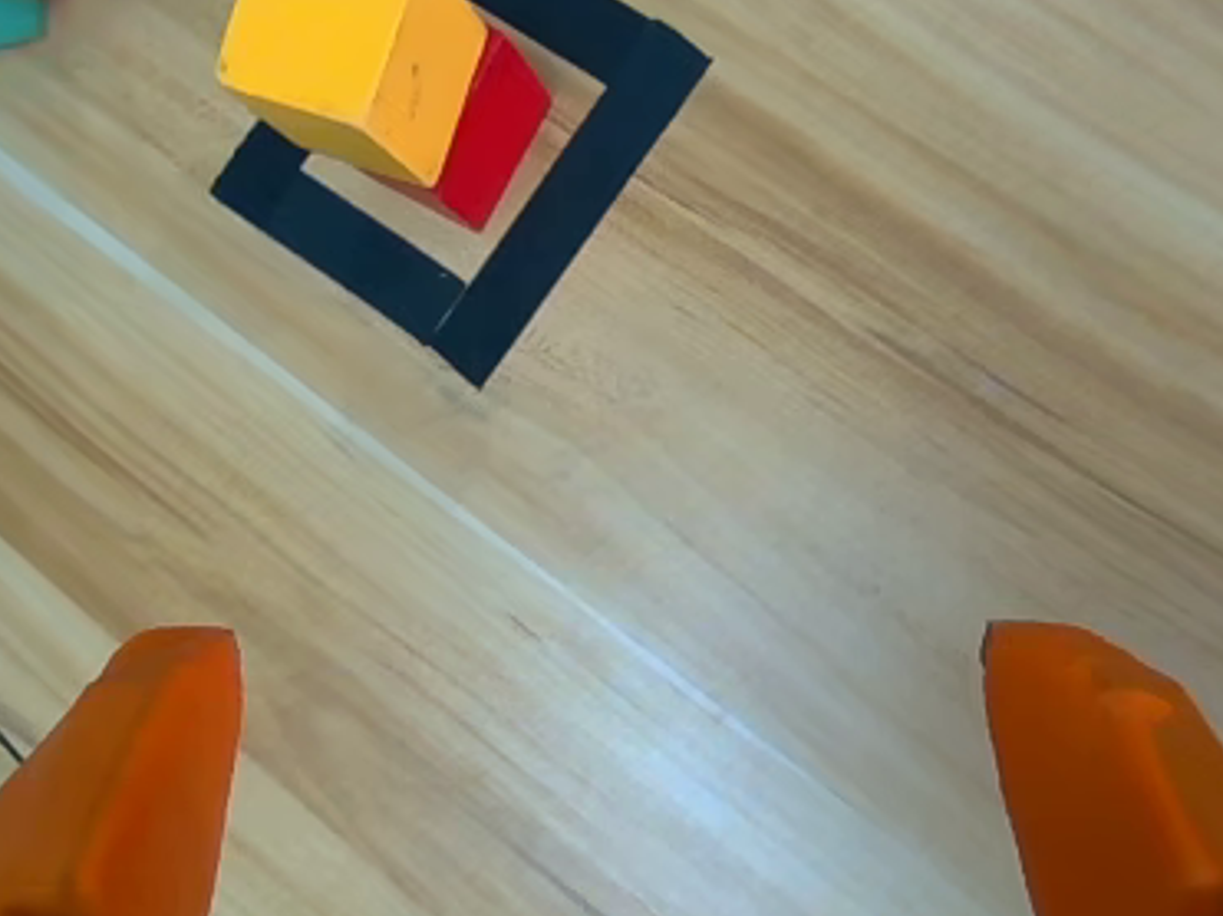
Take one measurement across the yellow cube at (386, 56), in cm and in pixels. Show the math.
True size ≈ 5.5 cm
Edges: (236, 6), (477, 87)
Apparent size = √((477 − 236)² + (87 − 6)²) = 254 px
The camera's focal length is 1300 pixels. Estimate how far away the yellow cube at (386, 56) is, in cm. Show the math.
Depth = focal length × true size ÷ apparent size = 1300 × 5.5 ÷ 254 = 28.1 cm
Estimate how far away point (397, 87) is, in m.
0.270
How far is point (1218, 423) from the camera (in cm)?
29.2
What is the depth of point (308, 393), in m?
0.355
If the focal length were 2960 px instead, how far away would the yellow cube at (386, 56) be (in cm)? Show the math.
Depth = focal length × true size ÷ apparent size = 2960 × 5.5 ÷ 254 = 64.1 cm
